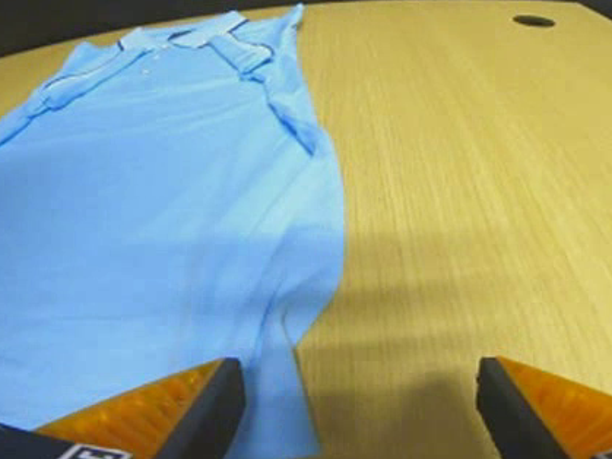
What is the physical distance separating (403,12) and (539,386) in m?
0.573

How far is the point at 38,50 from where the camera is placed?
0.610 metres

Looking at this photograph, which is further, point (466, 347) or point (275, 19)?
point (275, 19)

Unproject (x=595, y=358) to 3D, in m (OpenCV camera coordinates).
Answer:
(0.123, 0.067, 0.153)

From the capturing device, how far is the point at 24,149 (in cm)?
36.7

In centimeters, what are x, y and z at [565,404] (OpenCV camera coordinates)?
(7.3, 5.9, 10.1)

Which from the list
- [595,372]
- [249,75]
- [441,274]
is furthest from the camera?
[249,75]

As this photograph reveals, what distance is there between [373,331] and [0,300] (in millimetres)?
230

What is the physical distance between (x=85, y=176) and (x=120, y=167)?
0.105 ft

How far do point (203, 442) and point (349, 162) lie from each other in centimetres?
21.8

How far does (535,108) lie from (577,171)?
0.094 meters

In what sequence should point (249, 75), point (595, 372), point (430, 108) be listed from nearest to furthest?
point (595, 372), point (430, 108), point (249, 75)

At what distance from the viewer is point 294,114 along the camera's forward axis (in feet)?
1.098

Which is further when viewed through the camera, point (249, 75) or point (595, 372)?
point (249, 75)

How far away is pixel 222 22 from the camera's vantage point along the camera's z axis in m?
0.548

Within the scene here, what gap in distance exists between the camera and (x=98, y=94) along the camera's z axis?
0.436 metres

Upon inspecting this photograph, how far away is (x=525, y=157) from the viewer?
0.264 m

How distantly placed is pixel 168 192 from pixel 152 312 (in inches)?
4.06

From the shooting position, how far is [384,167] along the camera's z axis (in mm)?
276

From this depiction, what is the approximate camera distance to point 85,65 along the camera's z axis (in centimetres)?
50.6

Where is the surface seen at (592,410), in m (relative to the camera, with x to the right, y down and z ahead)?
(0.078, 0.060, 0.094)

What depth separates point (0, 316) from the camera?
0.215 m

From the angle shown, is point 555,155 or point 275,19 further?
point 275,19
